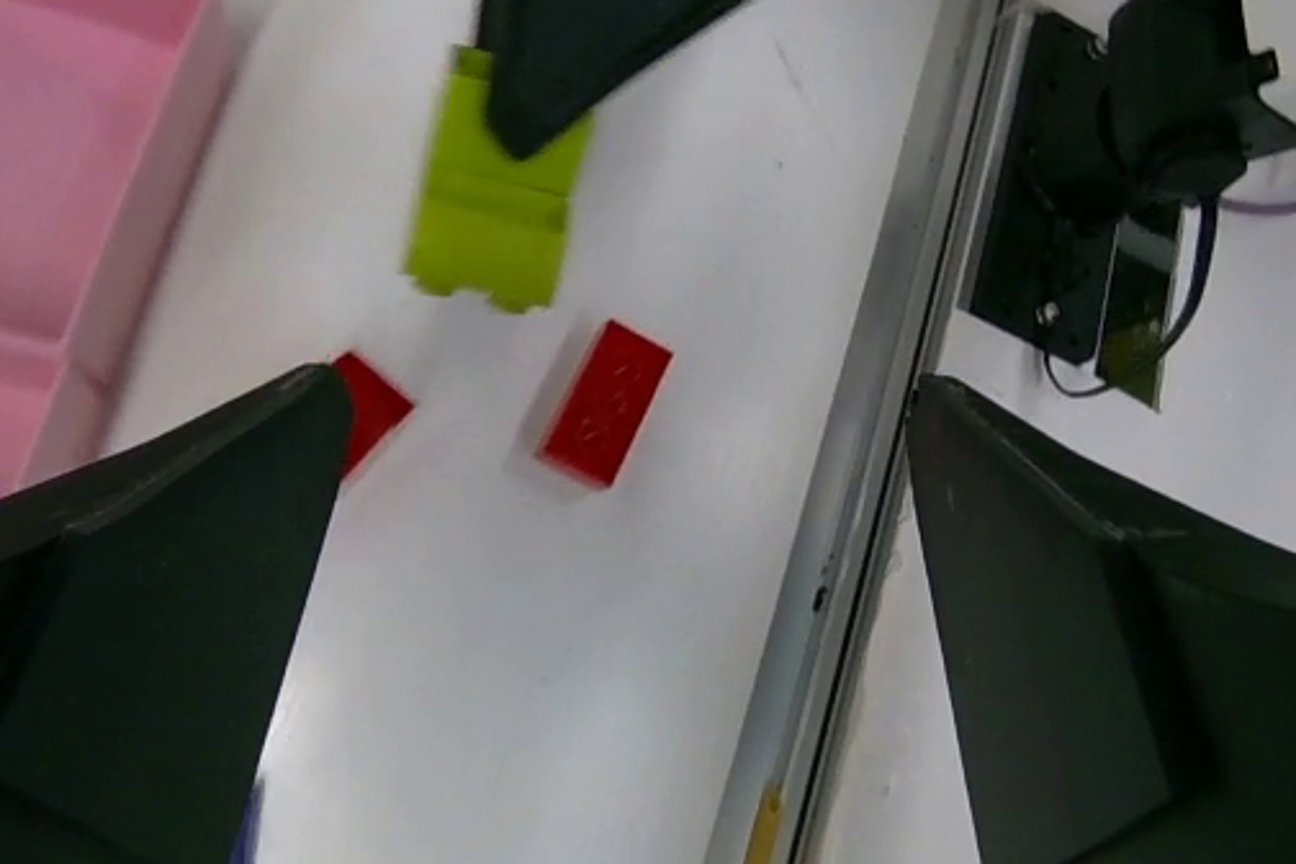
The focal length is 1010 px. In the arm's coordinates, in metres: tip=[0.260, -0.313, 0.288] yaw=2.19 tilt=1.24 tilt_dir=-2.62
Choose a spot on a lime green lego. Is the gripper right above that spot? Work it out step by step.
Lime green lego: at (492, 217)
Spot straight below the gripper: (440, 551)
Offset right in the image ~ -0.014 m, after correcting for the viewing angle (in raw pixels, the point is right of the landing spot)
Offset up in the image ~ 0.049 m
Image right, in the arm's axes = (cos(yaw), sin(yaw)) = (cos(2.19), sin(2.19)) = (-0.580, 0.814)
Image up, in the arm's axes = (-sin(yaw), cos(yaw)) = (-0.814, -0.580)
Move = offset right * image right + offset up * image up = -0.014 * (-0.580, 0.814) + 0.049 * (-0.814, -0.580) = (-0.032, -0.040) m
Goal = tip + move = (0.260, -0.313) + (-0.032, -0.040) = (0.228, -0.353) m
Distance to move = sqrt((-0.032)**2 + (-0.040)**2) = 0.051 m
Lined up (within 0.02 m)? 0.051 >= 0.02, so no
